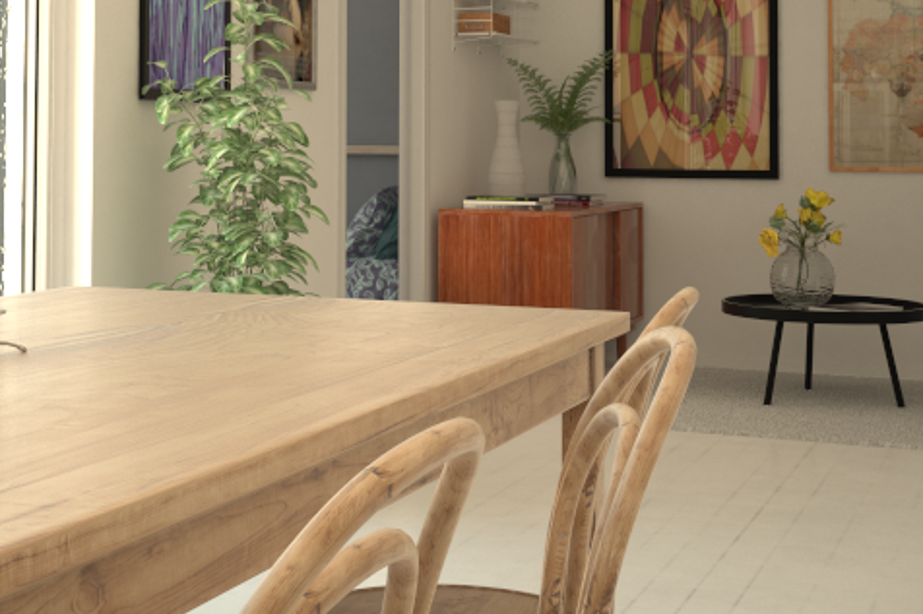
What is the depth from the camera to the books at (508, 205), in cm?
694.2
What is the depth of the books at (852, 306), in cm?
646.9
